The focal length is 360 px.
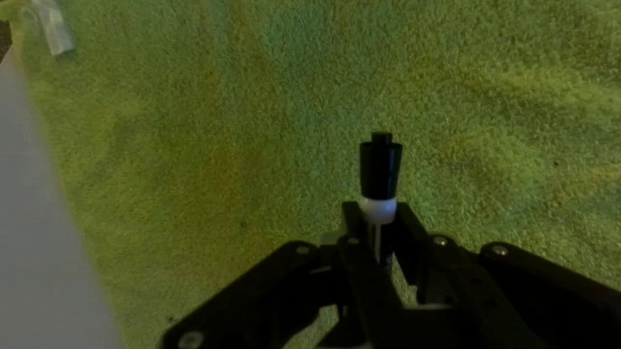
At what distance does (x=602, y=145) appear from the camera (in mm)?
166

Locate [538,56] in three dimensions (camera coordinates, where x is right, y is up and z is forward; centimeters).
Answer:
(10.4, 5.5, 16.3)

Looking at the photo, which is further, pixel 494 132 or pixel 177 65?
pixel 177 65

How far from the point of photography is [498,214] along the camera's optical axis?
0.19 m

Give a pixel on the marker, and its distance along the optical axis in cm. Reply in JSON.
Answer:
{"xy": [380, 170], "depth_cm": 14.8}

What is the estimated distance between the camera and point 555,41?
159 millimetres

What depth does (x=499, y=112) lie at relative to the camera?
17.4cm

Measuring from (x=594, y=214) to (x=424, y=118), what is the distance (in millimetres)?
95

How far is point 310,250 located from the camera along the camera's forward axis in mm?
120

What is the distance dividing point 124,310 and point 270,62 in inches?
9.66

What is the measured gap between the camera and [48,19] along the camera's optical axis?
0.751ft

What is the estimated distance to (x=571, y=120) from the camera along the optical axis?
0.17 metres

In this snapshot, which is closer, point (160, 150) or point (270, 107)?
point (270, 107)

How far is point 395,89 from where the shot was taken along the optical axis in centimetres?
18.4

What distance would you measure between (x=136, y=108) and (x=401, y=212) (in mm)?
181

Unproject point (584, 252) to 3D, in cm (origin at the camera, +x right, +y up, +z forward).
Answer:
(14.0, -3.9, 18.2)

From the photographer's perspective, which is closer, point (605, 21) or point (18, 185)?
point (605, 21)

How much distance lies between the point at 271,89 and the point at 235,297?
134 mm
